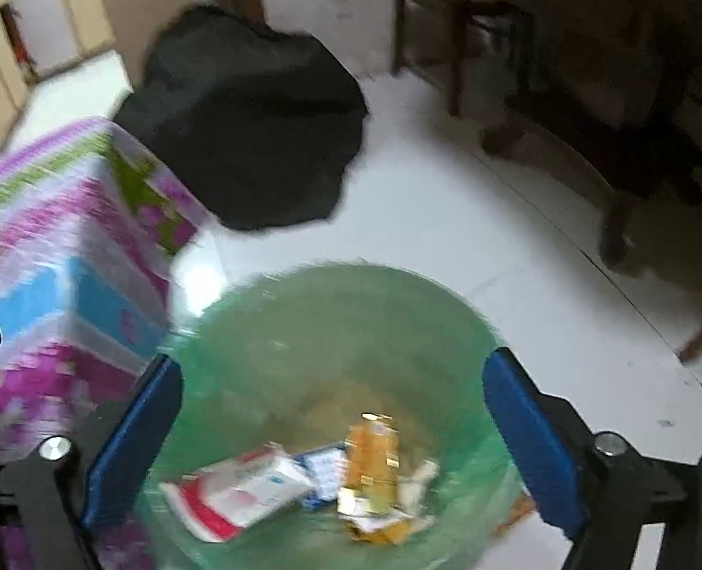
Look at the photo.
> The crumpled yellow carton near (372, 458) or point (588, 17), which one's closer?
crumpled yellow carton near (372, 458)
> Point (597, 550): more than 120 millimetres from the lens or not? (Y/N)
N
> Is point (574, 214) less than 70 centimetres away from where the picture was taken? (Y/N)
N
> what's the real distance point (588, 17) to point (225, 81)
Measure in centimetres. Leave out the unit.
89.8
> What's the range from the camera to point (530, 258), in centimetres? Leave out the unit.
94.6
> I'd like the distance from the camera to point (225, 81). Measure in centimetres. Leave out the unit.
102.2
